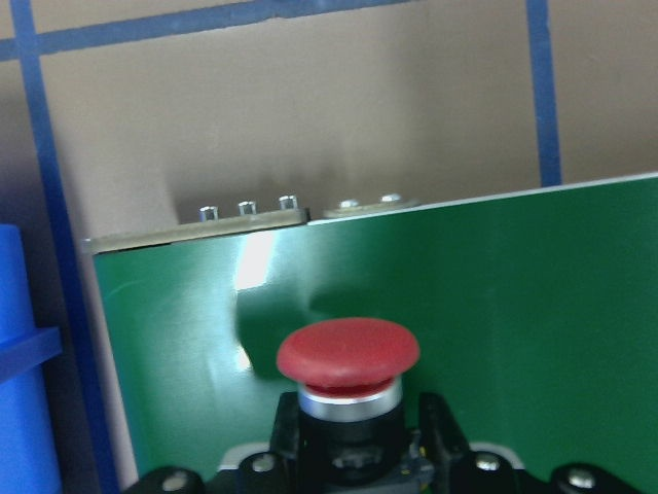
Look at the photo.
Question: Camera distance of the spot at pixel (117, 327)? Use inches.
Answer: 7

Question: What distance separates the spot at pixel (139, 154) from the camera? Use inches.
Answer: 9

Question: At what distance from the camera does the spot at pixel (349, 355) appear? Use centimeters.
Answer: 14

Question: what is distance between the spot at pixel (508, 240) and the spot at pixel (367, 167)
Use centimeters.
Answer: 9

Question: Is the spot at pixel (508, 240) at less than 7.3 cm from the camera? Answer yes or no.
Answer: No

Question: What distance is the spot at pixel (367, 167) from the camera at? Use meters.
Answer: 0.23

